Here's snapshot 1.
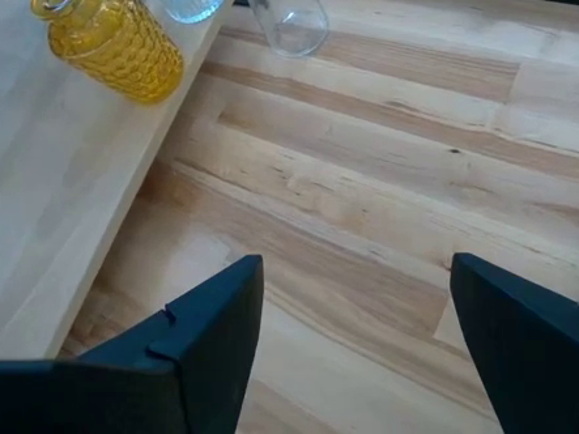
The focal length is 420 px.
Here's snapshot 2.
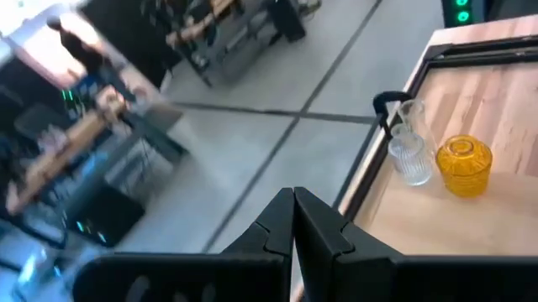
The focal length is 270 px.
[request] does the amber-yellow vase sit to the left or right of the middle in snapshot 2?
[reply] Right.
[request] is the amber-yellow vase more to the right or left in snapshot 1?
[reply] Left.
